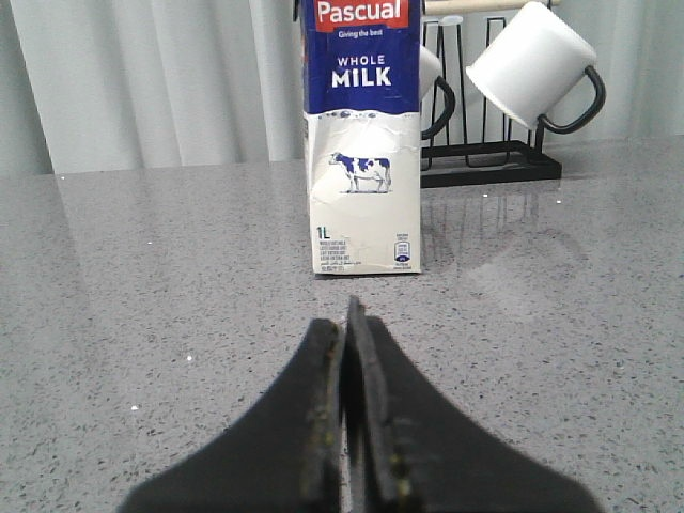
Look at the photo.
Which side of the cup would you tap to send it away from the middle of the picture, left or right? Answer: Left.
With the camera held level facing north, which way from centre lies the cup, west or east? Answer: East.
